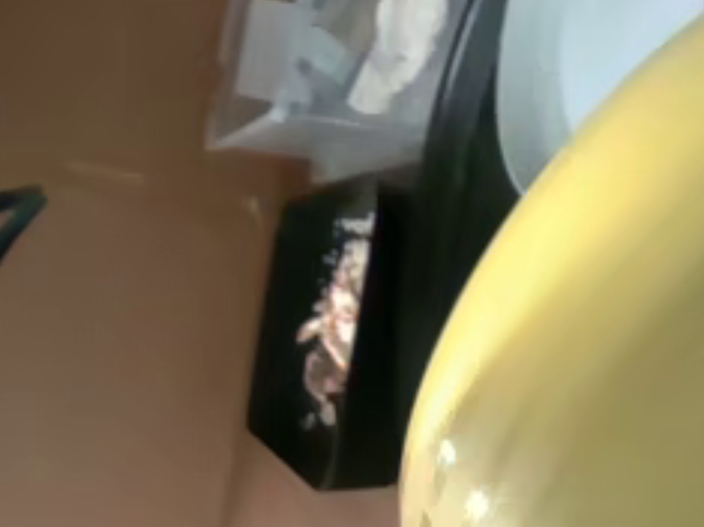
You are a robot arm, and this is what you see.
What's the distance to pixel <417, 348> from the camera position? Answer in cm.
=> 51.7 centimeters
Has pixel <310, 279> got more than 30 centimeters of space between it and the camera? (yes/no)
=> Yes
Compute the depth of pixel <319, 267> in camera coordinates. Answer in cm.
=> 77.9 centimeters
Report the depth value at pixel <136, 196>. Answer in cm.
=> 98.4 centimeters
